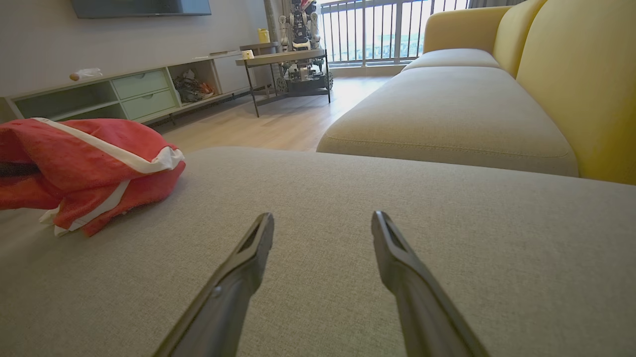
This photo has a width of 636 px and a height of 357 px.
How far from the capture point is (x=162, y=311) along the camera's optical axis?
0.646 ft

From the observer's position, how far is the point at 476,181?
299mm

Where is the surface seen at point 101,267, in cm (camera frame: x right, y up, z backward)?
(-22.6, -7.2, -24.9)

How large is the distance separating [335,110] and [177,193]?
2.004 meters

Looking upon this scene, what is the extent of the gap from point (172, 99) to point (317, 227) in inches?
93.97

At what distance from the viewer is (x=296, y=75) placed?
116.68 inches

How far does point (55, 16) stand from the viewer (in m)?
1.591

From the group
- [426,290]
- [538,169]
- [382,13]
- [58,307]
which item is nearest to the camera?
[426,290]

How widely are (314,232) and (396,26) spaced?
13.409 ft

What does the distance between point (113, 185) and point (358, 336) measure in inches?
12.79

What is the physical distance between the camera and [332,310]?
0.583 ft

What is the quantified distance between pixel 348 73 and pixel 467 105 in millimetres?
3562

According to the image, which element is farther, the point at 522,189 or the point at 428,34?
the point at 428,34

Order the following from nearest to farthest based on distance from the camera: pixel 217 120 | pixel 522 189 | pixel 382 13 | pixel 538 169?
pixel 522 189 → pixel 538 169 → pixel 217 120 → pixel 382 13

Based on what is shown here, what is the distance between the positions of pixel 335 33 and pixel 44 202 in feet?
14.274

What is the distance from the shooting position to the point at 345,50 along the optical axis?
3800 millimetres

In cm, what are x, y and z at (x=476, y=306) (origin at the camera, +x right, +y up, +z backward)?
(10.8, -7.4, -16.5)

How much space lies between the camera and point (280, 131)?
1.829 m

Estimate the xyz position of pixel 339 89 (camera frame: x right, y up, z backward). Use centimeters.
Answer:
(25.2, 130.7, -293.6)

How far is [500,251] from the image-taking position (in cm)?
20.1

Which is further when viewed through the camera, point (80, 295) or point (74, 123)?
point (74, 123)

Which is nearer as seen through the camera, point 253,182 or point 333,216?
point 333,216

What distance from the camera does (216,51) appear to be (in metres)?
2.767
